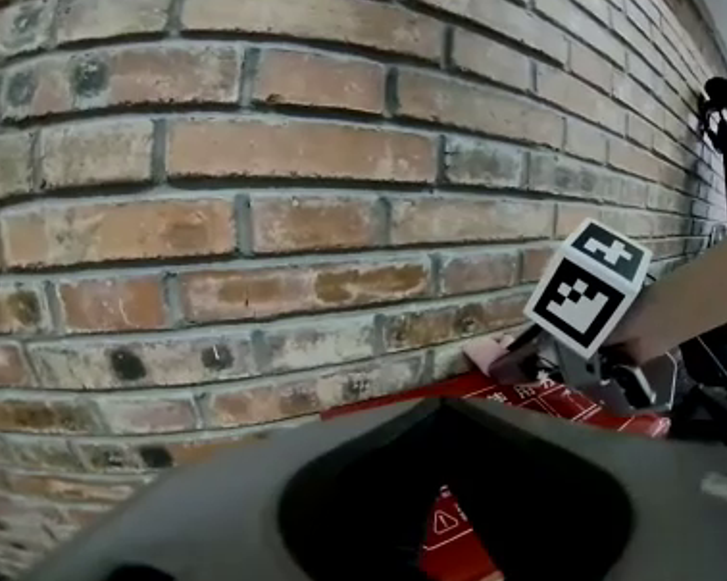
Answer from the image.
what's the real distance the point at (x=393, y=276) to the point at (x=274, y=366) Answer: Around 14.6 centimetres.
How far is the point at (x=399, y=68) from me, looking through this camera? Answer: That's 21.8 centimetres.
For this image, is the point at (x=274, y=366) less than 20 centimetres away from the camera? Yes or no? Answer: No
